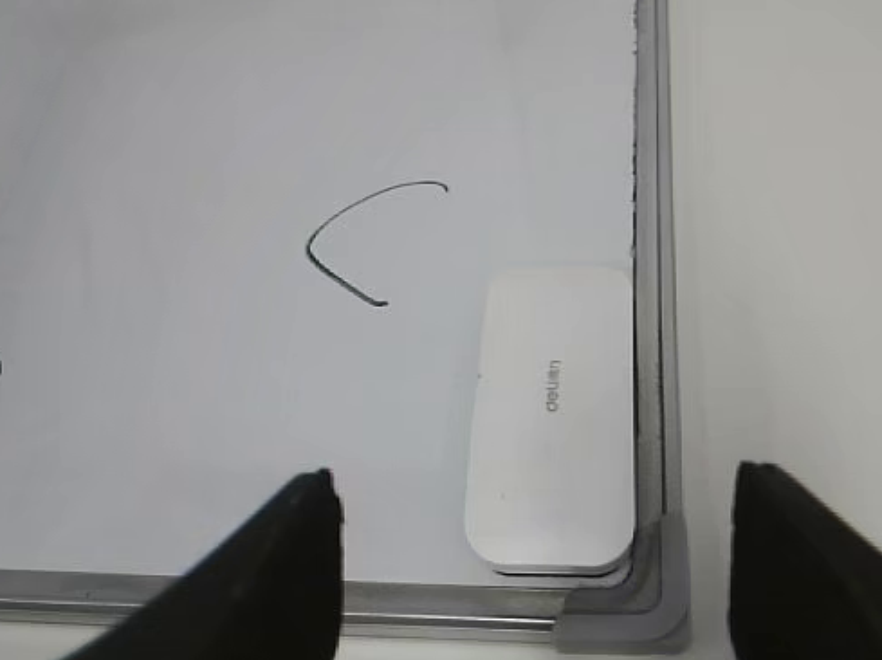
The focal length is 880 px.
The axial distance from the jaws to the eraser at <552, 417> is 213 millimetres.
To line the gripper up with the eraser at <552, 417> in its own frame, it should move 12 millimetres to the right and 103 millimetres down.
